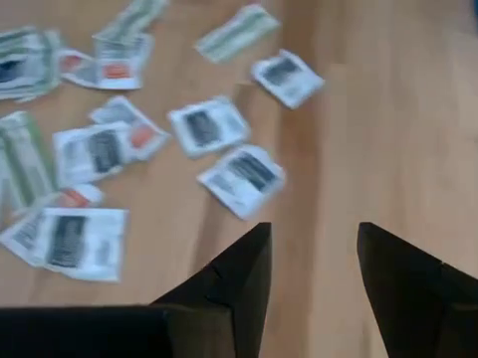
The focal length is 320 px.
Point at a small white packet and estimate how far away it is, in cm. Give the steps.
Position in the image: (244, 179)
Edges: (219, 200), (269, 156)
Size in pixels = sqrt((269 - 219)**2 + (200 - 156)**2) = 67 px
Actual size ~ 5.5 cm
Distance = focal length * actual size / size in pixels = 320 * 5.5 / 67 = 26.3 cm
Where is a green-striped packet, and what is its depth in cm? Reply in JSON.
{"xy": [27, 160], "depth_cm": 24.3}
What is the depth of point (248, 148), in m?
0.27
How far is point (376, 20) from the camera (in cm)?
36.5
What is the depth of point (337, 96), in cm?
30.9
